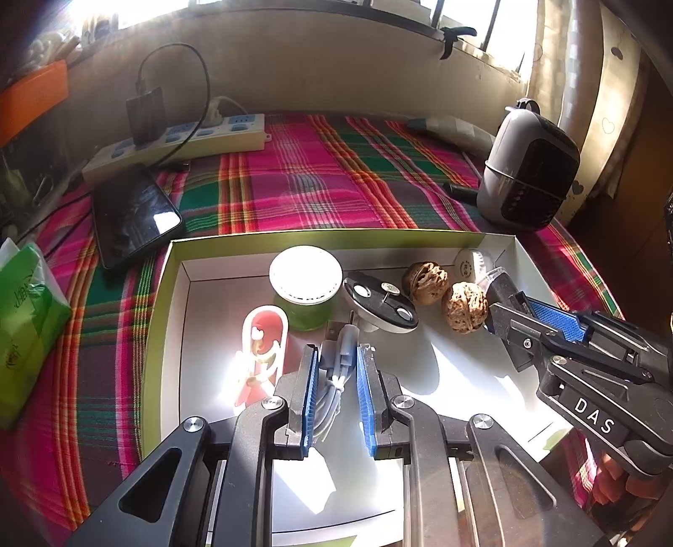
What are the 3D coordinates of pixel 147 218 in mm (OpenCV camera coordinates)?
(-153, -55, 164)

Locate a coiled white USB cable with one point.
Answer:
[335, 379]

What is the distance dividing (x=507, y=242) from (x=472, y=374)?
111 mm

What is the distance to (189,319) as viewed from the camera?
13.0cm

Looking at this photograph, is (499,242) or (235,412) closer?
(235,412)

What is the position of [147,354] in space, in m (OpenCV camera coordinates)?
(-0.077, 0.028, 0.083)

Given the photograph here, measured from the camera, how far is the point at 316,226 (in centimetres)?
18.9

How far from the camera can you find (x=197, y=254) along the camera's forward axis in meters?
0.129

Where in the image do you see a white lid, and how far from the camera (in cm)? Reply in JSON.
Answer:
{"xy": [305, 286], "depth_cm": 11.8}

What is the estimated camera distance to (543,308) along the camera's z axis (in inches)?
5.06

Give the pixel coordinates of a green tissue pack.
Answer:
(25, 320)

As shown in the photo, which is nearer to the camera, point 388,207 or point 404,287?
point 404,287

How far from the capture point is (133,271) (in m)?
0.144

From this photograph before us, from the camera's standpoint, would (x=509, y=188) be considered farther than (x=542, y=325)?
Yes

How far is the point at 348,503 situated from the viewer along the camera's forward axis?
3.50 inches

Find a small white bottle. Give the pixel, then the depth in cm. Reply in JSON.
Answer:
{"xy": [471, 263], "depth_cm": 15.9}

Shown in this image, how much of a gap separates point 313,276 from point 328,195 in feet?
0.402

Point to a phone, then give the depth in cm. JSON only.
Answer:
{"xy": [135, 215], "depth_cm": 16.4}

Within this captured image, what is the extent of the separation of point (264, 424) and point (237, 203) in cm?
18.0

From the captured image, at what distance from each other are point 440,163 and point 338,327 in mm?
309

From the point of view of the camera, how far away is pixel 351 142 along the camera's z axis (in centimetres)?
30.6

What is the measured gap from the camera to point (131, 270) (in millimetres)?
144

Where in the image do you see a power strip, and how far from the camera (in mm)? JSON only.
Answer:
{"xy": [217, 143], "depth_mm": 237}
